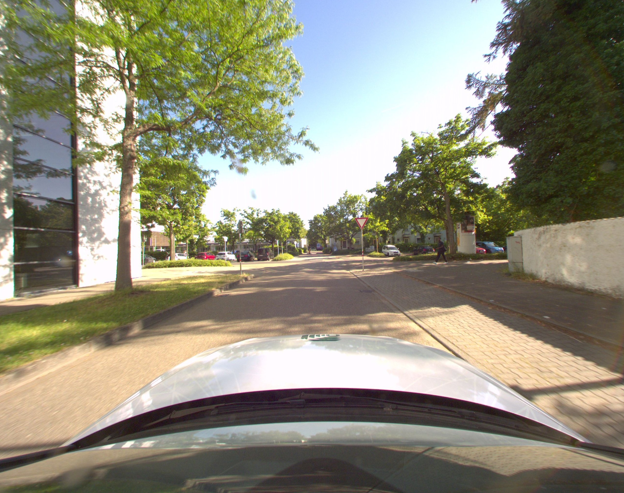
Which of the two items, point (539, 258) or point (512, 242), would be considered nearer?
point (539, 258)

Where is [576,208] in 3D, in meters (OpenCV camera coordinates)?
(9.15, -1.29, 7.94)

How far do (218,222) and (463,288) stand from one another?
139ft

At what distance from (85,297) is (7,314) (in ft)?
6.84

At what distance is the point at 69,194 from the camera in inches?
410

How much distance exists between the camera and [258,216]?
42634mm

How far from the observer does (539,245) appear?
24.0ft

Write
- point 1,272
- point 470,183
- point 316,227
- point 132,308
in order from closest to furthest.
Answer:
point 132,308 → point 1,272 → point 470,183 → point 316,227

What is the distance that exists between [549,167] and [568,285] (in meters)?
4.50

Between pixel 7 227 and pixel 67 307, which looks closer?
pixel 67 307

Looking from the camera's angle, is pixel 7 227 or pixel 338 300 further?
pixel 7 227

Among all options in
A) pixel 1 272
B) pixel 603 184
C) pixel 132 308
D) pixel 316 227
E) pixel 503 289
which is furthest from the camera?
pixel 316 227

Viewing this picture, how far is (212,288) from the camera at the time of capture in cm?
874

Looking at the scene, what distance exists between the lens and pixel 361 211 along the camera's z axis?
42027 mm

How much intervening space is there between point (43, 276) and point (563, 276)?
739 inches

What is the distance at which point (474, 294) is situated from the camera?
20.2 feet

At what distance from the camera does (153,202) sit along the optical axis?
800cm

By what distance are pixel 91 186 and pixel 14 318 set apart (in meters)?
7.66

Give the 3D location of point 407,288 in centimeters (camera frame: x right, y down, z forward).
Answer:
(321, 141, 788)

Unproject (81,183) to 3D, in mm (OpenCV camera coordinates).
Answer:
(-10130, -2734, 10575)

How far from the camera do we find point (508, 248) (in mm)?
9147

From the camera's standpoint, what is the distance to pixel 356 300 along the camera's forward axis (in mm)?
6587

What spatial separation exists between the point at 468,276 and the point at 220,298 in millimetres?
9059
